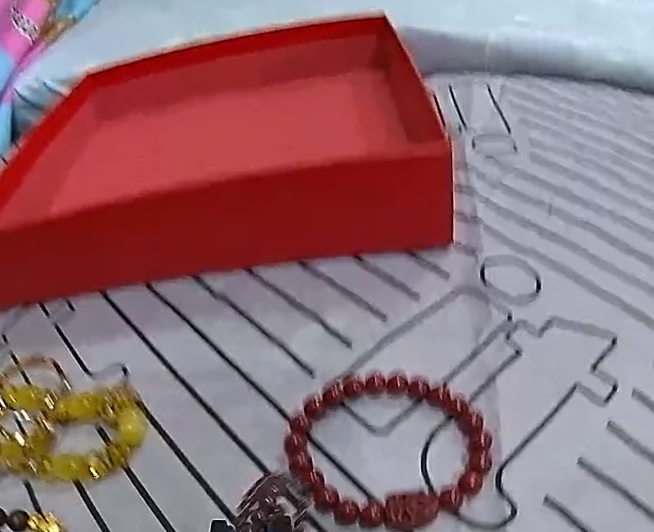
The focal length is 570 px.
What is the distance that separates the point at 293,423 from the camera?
185 mm

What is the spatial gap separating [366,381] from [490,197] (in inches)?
5.18

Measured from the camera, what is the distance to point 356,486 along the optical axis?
16.9cm

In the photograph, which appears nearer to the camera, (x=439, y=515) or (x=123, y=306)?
(x=439, y=515)

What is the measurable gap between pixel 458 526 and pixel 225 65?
0.378 m

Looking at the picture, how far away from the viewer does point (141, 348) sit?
0.229 metres

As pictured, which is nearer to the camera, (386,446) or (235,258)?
(386,446)

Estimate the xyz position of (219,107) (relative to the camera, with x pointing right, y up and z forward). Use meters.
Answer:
(-0.077, 0.122, 0.416)

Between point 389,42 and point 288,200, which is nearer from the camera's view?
point 288,200

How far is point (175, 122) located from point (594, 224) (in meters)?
0.297

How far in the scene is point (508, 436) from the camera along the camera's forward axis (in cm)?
17.5

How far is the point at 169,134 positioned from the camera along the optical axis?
396 millimetres

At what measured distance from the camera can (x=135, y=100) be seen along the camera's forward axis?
17.31 inches

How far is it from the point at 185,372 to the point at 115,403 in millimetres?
30

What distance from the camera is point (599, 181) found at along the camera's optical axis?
0.935 feet

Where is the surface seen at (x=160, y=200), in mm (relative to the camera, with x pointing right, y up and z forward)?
(-68, 29, 230)

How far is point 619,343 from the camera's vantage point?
0.199 m
